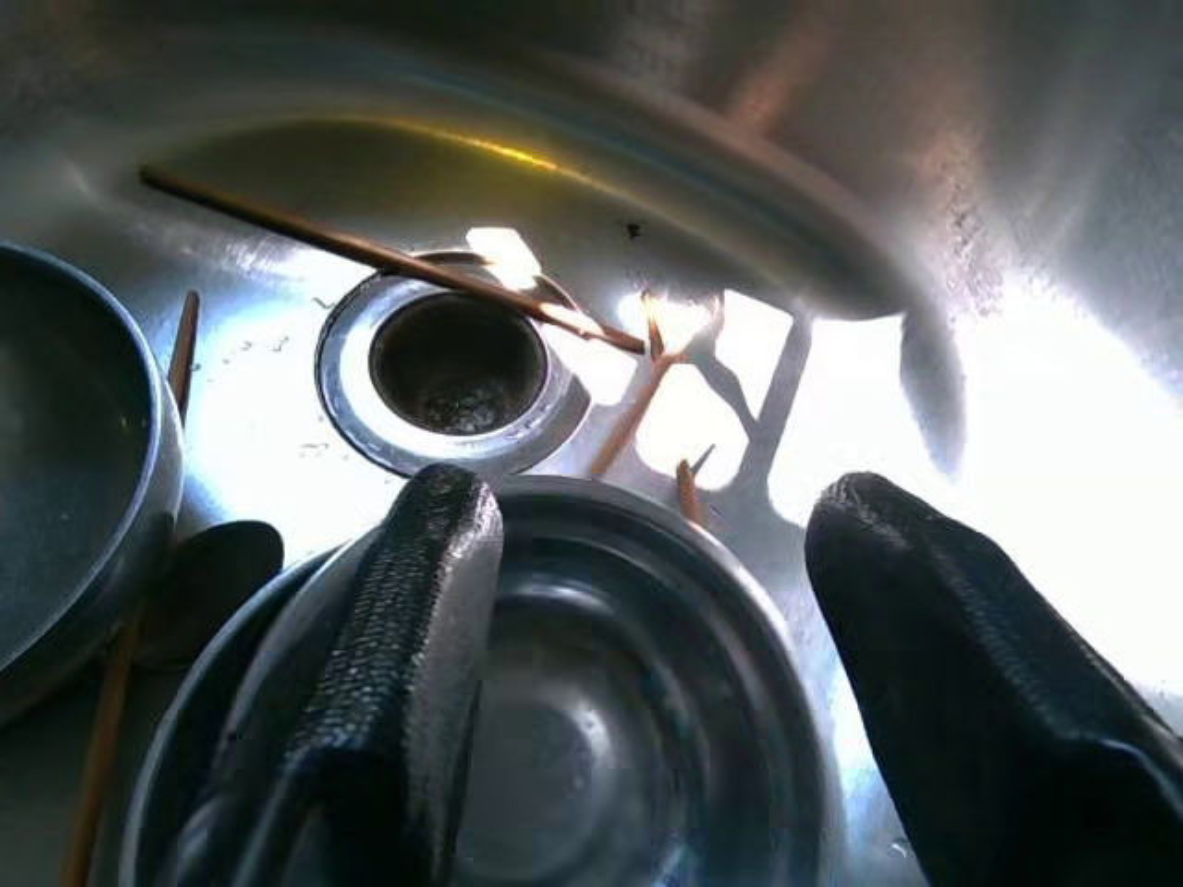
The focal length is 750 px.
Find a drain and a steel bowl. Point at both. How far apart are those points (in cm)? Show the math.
Drain: at (433, 374), depth ≈ 31.0 cm
Steel bowl: at (93, 470), depth ≈ 21.5 cm
Offset in the image plane ≈ 8.5 cm
Depth offset = 31.0 - 21.5 = 9.5 cm
Straight-line distance = √(offset in the image plane² + depth offset²) = √(8.5² + 9.5²) = 12.7 cm
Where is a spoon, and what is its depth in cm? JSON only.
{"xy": [228, 562], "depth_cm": 24.4}
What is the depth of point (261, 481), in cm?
27.2
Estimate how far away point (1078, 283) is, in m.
0.25
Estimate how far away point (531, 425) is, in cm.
30.2
